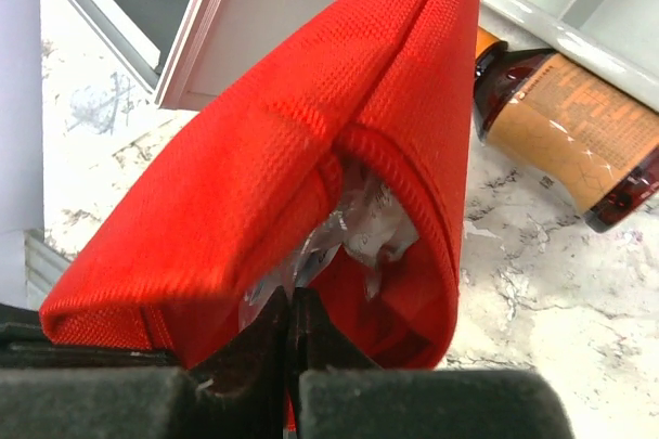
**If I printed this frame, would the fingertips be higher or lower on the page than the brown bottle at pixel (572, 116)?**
lower

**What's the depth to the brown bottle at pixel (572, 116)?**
0.151 metres

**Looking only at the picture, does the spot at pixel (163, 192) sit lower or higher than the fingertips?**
higher

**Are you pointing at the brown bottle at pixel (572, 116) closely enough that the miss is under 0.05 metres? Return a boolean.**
false

